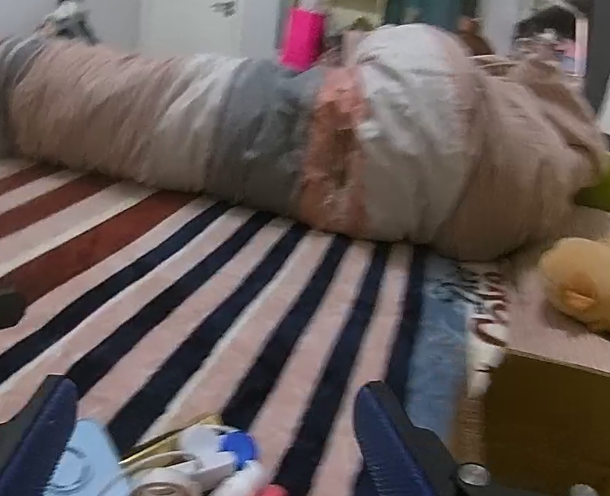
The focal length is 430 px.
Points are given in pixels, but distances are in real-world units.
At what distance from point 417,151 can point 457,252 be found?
20.9 cm

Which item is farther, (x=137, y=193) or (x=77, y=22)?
(x=77, y=22)

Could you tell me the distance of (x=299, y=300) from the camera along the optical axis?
52.2 centimetres

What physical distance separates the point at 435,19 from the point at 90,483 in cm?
296.5

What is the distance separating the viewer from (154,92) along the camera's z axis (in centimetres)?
64.6

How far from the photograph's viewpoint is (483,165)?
580mm

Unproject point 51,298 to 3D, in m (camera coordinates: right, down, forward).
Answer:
(-0.278, 0.055, 0.412)

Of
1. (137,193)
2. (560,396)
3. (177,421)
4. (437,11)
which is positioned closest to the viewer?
(560,396)

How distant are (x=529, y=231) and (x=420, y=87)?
0.925 ft

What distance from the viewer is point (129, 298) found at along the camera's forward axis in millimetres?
449

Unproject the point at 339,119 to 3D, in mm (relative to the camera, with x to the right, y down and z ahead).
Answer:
(57, -194, 633)

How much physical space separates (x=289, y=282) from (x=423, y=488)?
47.9 cm

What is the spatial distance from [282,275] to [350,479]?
1.007 feet

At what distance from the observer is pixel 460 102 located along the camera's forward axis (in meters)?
0.554

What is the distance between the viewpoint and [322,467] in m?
0.314

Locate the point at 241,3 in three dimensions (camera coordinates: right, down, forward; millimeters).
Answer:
(-384, -1846, 2836)

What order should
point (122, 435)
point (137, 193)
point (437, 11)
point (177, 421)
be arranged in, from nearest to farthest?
1. point (122, 435)
2. point (177, 421)
3. point (137, 193)
4. point (437, 11)

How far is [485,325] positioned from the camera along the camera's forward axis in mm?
545

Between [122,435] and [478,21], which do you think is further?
[478,21]

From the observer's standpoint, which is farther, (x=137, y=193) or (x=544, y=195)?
(x=137, y=193)

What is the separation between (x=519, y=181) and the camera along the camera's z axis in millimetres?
576

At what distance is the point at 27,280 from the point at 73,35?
2.264 metres

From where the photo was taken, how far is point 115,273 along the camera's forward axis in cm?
48.6
